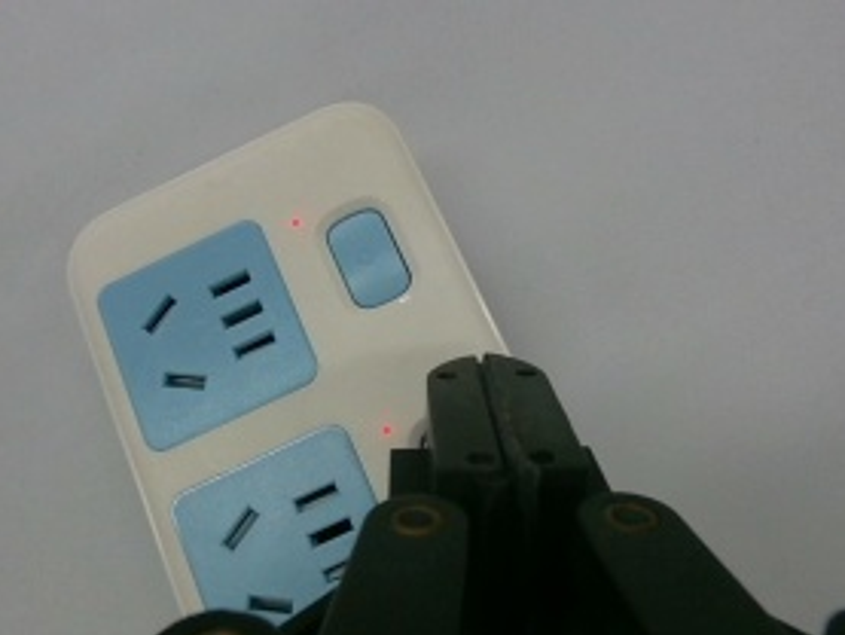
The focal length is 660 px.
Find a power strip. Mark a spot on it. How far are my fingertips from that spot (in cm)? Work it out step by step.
Where the fingertips would meet: at (483, 410), depth ≈ 11.4 cm
Power strip: at (276, 297), depth ≈ 12.1 cm
Ahead = object depth - fingertip depth = 12.1 - 11.4 = 0.7 cm
Right of the fingertips ≈ -3.7 cm
Down from the fingertips ≈ -2.0 cm
Distance = √(ahead² + right² + down²) = √(0.7² + (-3.7)² + (-2.0)²) = 4.3 cm
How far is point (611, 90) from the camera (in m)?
0.155
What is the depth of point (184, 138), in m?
0.164
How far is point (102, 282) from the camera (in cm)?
12.5
